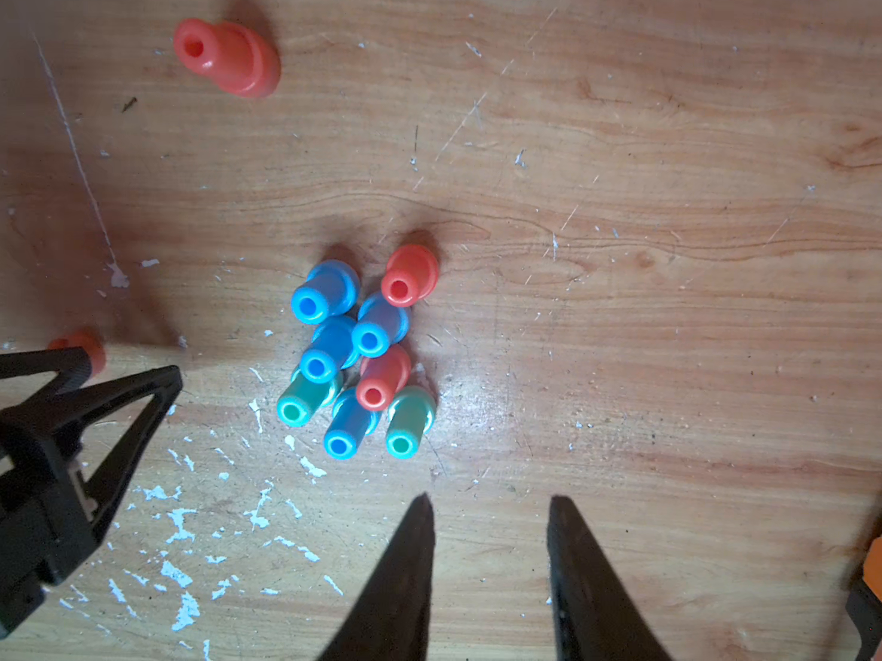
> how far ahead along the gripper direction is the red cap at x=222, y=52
112 millimeters
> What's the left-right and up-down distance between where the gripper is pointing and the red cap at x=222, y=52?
Left: 104 millimeters, up: 96 millimeters
